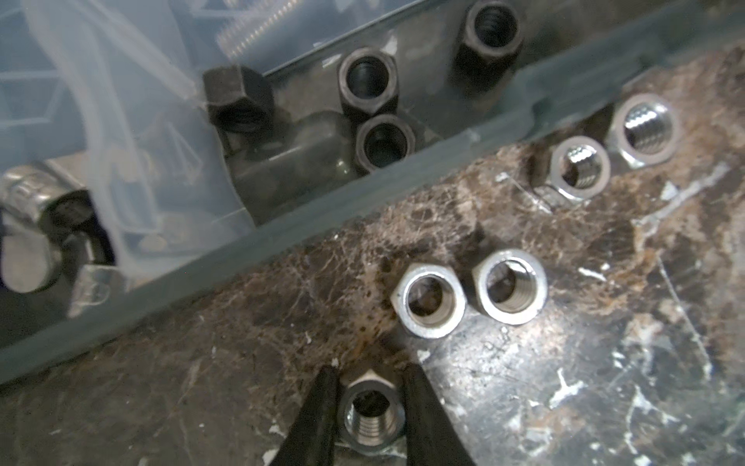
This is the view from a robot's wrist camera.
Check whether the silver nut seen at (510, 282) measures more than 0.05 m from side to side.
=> no
